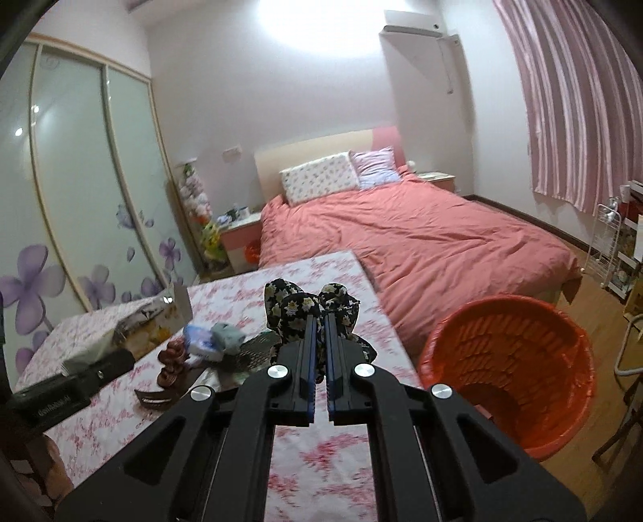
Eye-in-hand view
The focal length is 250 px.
### distance the spot at pixel (429,247) and the floral scrunchie at (306,305)
(in mm)
1012 millimeters

### Which is farther away in this picture, the spot at pixel (323,165) or the floral scrunchie at (306,305)?
The spot at pixel (323,165)

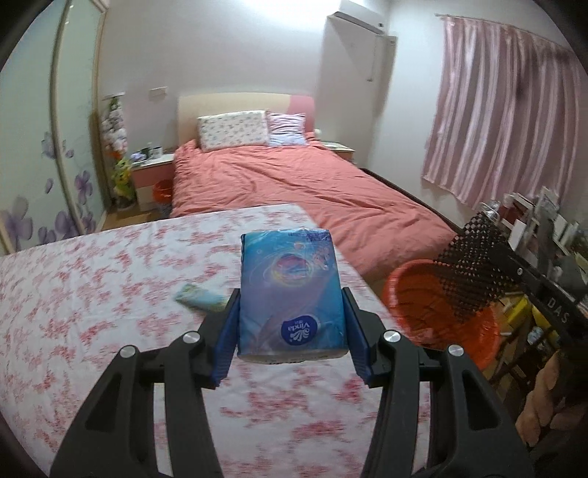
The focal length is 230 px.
### distance the blue tissue pack at (290,272) and the flat sheet at (294,410)
(in mm)
187 millimeters

### Which is farther away in this picture, the orange basket at (415,294) or the spot at pixel (362,175)?
The spot at pixel (362,175)

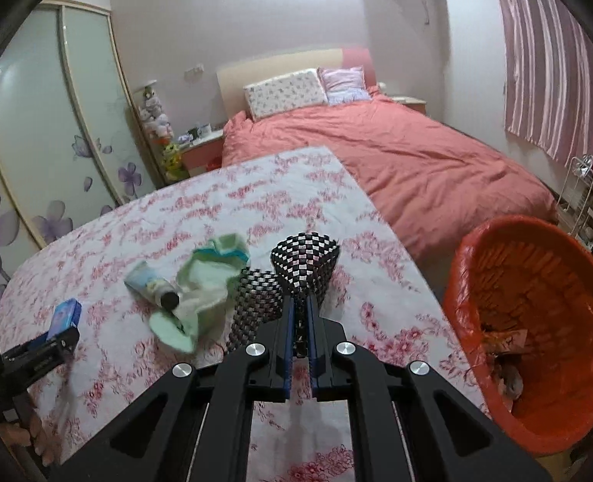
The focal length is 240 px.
### distance the pale green cloth at (201,290) and the light blue tube at (151,288)
(in mm)
49 millimeters

### Which is farther away in this picture, the spot at pixel (417,117) or the pale green cloth at (201,290)?
The spot at pixel (417,117)

